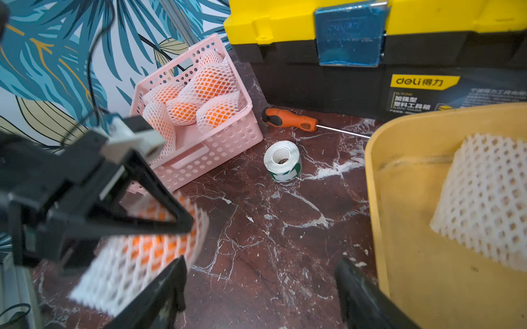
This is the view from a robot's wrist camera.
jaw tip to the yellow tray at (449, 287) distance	18.8 centimetres
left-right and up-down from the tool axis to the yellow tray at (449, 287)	16.7 centimetres to the right, 7.7 centimetres down
